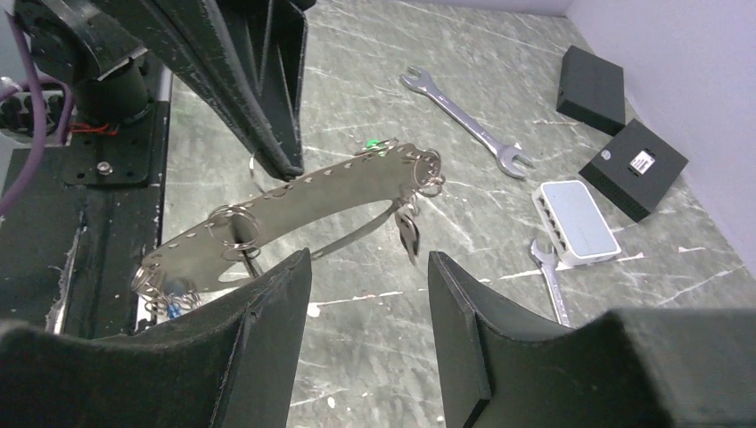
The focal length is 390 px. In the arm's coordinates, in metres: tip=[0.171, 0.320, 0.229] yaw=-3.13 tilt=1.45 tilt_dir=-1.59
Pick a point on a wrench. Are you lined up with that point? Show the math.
Wrench: at (418, 84)
Going straight down, the gripper lands at: (321, 371)
Error right in the picture ≈ 0.098 m
Error up in the picture ≈ 0.383 m
Picture right, in the arm's axes = (cos(yaw), sin(yaw)) = (cos(-3.13), sin(-3.13)) = (-1.000, -0.012)
Picture up, in the arm's axes = (-sin(yaw), cos(yaw)) = (0.012, -1.000)
Move = error right × picture right + error up × picture up = 0.098 × (-1.000, -0.012) + 0.383 × (0.012, -1.000) = (-0.093, -0.384) m
Target = tip + move = (0.171, 0.320) + (-0.093, -0.384) = (0.078, -0.064) m
Distance to move = √((-0.093)² + (-0.384)²) = 0.395 m
Lined up (within 0.02 m)? 0.395 ≥ 0.02, so no
